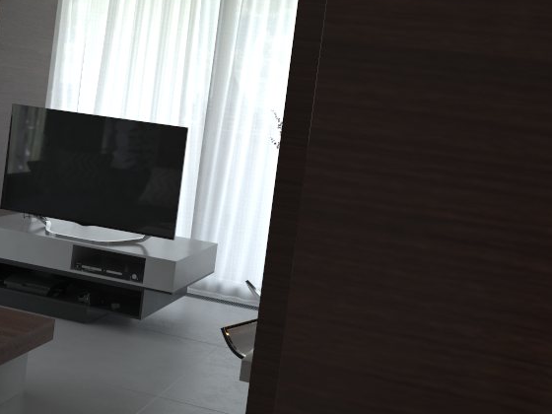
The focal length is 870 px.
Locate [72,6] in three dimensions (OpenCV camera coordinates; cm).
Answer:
(-164, -162, 682)

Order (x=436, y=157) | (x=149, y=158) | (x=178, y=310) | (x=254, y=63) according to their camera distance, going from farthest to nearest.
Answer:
(x=254, y=63) → (x=178, y=310) → (x=149, y=158) → (x=436, y=157)

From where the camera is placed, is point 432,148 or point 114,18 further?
point 114,18

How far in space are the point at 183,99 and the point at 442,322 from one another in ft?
20.0

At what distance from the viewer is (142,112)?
682 cm

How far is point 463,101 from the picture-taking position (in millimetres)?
696

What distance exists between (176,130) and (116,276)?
960mm

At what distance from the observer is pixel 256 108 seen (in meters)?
6.53

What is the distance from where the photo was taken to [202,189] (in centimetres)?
672

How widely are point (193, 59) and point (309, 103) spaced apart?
4411 millimetres

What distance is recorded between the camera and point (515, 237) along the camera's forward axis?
0.70 metres

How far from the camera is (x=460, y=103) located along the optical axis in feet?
2.29

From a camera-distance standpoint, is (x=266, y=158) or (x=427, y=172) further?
(x=266, y=158)

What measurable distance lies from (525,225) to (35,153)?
518 centimetres

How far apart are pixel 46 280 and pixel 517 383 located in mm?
5123

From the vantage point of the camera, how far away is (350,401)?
2.41ft

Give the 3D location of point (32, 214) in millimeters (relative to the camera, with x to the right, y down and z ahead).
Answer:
(-1587, 54, 5588)

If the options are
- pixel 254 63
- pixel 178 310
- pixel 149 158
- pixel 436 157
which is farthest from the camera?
pixel 254 63

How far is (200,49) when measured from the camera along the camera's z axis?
664 centimetres

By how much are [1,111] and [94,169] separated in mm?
785

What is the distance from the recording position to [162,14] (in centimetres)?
666

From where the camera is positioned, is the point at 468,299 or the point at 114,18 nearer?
the point at 468,299

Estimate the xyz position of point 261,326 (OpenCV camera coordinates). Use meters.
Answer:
(-0.04, 0.33, 2.51)
